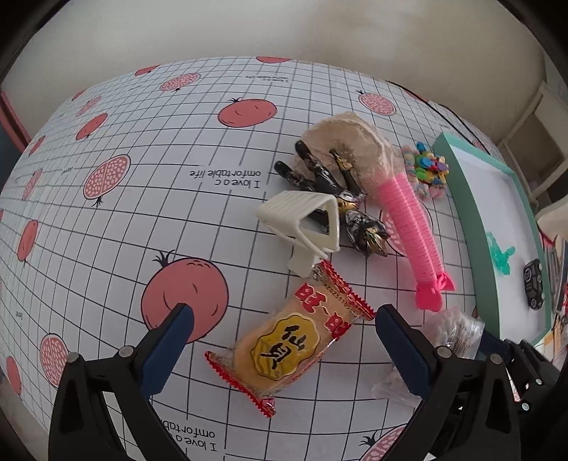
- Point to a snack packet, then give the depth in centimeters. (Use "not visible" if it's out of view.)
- (289, 342), 11.2cm
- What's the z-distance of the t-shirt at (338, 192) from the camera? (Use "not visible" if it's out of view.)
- not visible
